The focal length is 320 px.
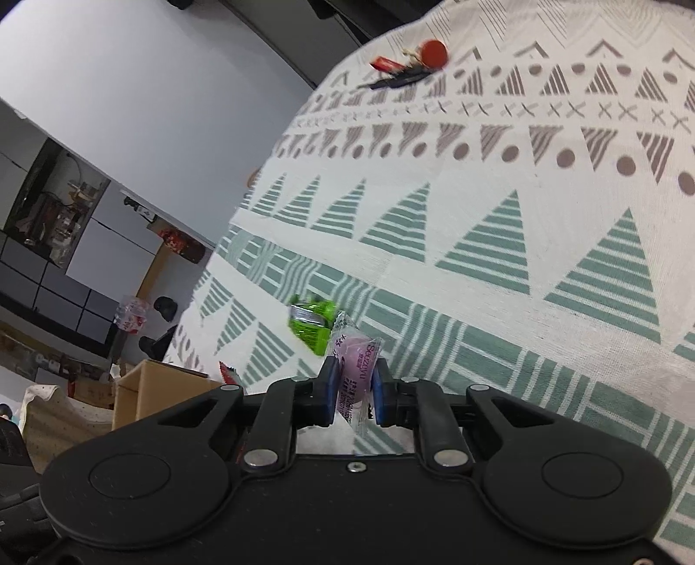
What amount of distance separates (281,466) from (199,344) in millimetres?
406

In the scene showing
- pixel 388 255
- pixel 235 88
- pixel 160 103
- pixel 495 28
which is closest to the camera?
pixel 388 255

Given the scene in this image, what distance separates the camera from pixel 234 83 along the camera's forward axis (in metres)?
1.20

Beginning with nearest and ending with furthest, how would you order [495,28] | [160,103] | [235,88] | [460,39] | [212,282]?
[495,28]
[460,39]
[212,282]
[160,103]
[235,88]

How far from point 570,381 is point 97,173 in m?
3.24

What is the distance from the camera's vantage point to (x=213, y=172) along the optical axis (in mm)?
1290

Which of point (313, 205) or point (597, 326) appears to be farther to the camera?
point (313, 205)

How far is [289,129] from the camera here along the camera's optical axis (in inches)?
20.12

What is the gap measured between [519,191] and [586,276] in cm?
8.2

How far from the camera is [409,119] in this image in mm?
318

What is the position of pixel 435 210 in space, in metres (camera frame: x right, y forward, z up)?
(0.063, 0.247, 0.060)

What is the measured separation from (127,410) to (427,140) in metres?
0.48

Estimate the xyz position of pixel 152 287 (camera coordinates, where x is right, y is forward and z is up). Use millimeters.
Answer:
(-1618, 2210, -16)

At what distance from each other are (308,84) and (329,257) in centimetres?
154.3

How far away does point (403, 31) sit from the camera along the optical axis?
0.39 metres

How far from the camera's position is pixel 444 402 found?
83 millimetres

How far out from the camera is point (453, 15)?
0.32m

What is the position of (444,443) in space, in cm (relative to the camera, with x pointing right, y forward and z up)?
(1.9, 6.2, -3.4)

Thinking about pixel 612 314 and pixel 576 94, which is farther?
pixel 576 94

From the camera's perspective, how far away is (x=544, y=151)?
0.20 meters

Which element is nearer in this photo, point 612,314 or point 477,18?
point 612,314

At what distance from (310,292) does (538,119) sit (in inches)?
10.23

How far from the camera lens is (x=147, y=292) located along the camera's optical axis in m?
2.22
